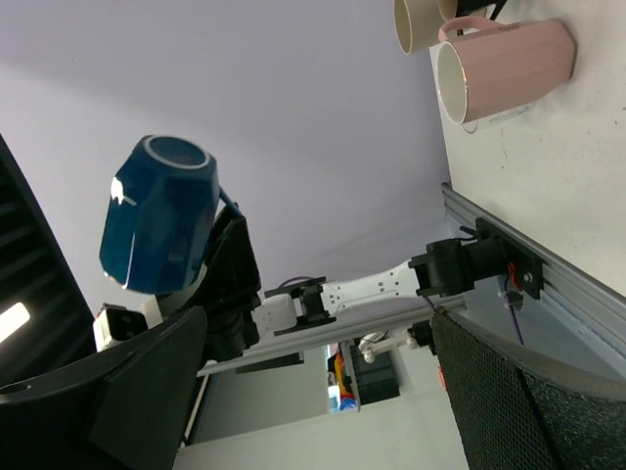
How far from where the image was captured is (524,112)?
1.553 feet

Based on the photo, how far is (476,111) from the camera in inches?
14.57

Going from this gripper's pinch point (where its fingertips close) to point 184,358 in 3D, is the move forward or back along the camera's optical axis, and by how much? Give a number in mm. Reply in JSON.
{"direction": "back", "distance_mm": 27}

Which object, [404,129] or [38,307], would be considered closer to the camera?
[404,129]

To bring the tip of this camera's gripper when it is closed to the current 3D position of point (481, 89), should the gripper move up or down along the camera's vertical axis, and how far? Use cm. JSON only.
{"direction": "up", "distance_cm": 15.8}

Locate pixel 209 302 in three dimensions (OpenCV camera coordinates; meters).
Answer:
(-0.111, 0.061, 0.383)

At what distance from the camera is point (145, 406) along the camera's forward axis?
0.317ft

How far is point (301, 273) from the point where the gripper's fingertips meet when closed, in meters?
0.806

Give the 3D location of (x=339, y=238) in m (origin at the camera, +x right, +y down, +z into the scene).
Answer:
(0.045, -0.007, 0.923)

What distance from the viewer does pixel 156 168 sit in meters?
0.267

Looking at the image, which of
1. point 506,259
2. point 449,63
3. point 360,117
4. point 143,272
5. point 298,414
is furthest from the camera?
point 298,414

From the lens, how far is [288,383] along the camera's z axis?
3.817m

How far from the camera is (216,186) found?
0.303m

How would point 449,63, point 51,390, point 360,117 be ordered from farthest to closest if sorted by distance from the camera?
point 360,117 → point 449,63 → point 51,390

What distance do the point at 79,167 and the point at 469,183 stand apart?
82.0 cm

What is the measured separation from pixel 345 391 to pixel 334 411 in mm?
200

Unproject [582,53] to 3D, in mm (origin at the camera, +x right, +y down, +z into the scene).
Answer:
(242, -174, 352)

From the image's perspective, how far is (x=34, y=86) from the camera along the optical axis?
2.528 ft

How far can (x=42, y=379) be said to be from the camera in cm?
6.9

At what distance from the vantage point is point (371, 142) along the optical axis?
84.3 centimetres

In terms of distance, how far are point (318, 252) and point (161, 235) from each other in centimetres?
66.0

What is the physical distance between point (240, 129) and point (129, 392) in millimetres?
790

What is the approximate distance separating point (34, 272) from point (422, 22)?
280.7 centimetres

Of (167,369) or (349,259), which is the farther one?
(349,259)

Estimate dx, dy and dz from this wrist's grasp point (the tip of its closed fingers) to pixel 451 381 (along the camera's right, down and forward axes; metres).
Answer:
(0.044, 0.028, -0.024)

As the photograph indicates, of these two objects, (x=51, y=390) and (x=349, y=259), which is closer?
(x=51, y=390)

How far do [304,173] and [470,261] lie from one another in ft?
1.364
